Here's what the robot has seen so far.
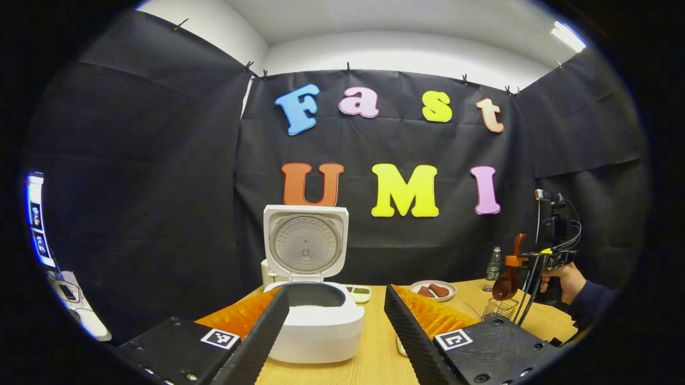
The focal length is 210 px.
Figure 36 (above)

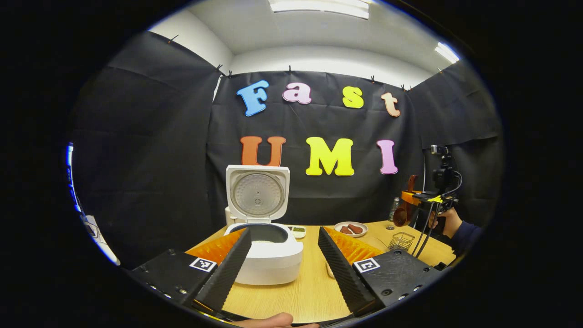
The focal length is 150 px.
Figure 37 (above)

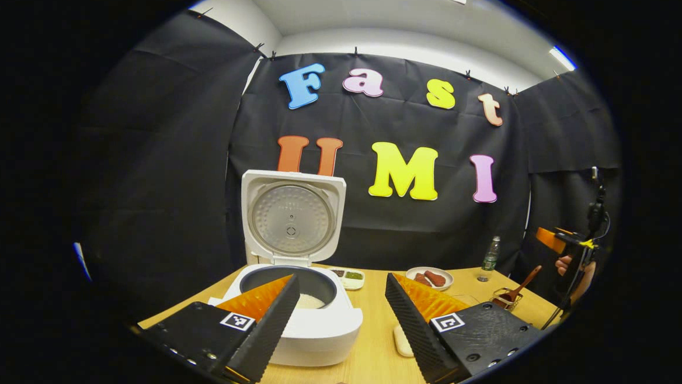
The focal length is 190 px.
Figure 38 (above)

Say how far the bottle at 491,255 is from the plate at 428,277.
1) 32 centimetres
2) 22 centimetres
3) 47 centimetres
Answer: 1
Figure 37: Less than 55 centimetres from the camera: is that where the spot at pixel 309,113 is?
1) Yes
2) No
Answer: 2
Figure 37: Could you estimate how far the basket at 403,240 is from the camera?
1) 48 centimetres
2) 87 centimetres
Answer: 1
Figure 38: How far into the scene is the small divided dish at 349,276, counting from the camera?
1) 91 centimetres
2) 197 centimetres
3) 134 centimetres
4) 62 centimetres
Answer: 4
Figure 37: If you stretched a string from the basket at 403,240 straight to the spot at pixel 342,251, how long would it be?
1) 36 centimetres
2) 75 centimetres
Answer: 2
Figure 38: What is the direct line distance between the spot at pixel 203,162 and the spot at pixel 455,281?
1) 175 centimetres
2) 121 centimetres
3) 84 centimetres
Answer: 2
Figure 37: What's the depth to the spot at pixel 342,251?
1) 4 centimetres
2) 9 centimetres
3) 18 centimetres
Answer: 2
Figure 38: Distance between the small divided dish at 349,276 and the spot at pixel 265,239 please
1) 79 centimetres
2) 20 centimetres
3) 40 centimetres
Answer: 3
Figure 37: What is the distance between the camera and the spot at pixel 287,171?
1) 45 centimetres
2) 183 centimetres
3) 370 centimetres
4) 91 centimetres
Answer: 1
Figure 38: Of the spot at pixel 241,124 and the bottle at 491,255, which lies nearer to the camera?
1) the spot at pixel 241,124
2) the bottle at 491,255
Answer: 2
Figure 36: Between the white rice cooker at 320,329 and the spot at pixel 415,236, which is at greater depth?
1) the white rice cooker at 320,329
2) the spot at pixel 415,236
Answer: 2
